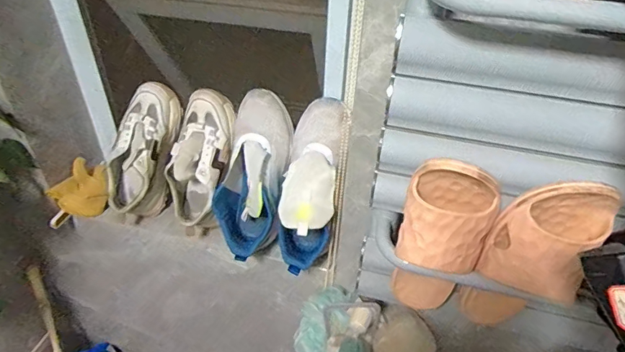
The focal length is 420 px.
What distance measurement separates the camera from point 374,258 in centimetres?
61.6

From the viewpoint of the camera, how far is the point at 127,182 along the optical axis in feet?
2.572

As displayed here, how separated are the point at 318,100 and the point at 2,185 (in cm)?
58.1

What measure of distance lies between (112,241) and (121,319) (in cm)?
31.8

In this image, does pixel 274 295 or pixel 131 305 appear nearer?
pixel 274 295

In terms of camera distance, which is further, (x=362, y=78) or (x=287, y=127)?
(x=287, y=127)

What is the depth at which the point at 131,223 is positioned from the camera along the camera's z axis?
83.1 centimetres

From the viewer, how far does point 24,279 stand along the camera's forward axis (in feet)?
2.986

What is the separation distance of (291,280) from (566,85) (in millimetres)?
596

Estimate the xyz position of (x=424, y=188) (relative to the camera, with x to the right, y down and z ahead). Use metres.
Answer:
(0.130, 0.015, 0.489)

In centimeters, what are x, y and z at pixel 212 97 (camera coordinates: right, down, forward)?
(-18.1, -14.2, 76.0)

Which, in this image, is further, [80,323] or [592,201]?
[80,323]

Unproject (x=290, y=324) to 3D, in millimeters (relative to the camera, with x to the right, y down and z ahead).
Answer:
(-48, 321, 911)

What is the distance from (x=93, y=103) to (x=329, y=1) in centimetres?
53.0

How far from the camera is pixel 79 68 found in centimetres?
81.4

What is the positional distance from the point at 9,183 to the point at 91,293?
0.355 meters

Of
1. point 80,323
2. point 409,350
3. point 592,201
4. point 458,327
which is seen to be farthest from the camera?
point 80,323

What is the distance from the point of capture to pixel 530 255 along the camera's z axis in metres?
0.455

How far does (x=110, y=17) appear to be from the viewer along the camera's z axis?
78.0 cm

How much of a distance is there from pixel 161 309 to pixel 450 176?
2.924 feet

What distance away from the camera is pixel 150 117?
0.766 m

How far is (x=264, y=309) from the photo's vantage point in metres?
0.913

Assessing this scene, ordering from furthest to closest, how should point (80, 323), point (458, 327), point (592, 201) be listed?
point (80, 323) > point (458, 327) > point (592, 201)
